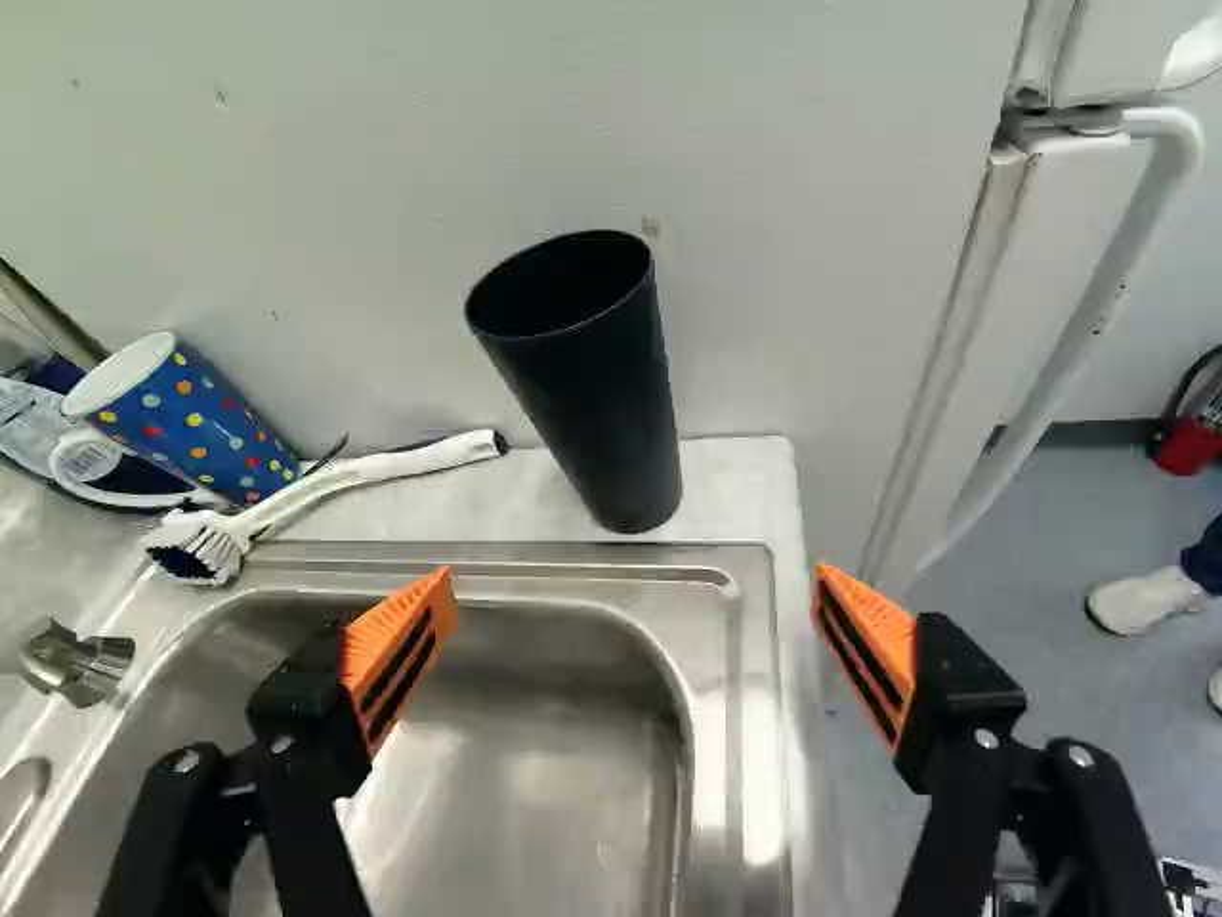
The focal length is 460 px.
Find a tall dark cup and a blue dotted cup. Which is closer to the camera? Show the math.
Tall dark cup: at (592, 415), depth ~ 21.9 cm
Blue dotted cup: at (155, 400), depth ~ 31.4 cm
Depths: 21.9 < 31.4
Closer: tall dark cup
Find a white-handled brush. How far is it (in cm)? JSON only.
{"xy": [201, 545], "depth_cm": 33.6}
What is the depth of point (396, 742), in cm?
43.6
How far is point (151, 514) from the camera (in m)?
0.403
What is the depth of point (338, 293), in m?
0.295
